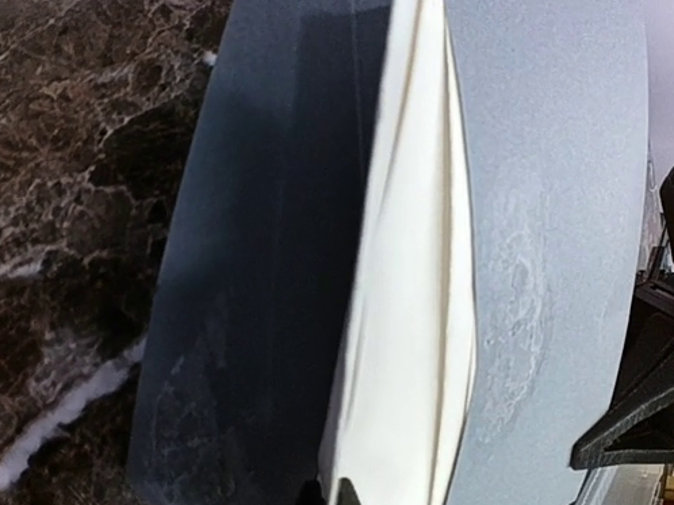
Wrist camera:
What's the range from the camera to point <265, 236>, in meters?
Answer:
0.105
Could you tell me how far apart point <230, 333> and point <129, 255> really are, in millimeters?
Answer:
28
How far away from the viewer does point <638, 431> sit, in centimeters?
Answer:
17.4
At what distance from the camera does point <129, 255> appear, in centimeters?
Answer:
8.5
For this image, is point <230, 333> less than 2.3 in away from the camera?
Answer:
Nope
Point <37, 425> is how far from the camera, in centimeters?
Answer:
7.0
